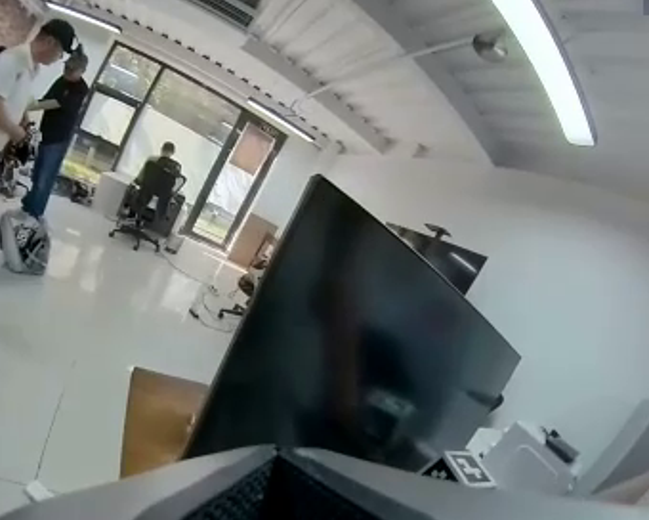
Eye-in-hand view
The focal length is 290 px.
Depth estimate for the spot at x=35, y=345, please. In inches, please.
I'd estimate 40.0 in.
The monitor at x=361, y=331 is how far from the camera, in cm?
About 23.6 cm.
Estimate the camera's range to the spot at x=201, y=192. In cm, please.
Roughly 499.3 cm.
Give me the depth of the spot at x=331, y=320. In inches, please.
Looks like 8.4 in.
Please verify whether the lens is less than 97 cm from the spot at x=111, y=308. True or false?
false
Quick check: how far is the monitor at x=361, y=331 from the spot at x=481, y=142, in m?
~3.049 m
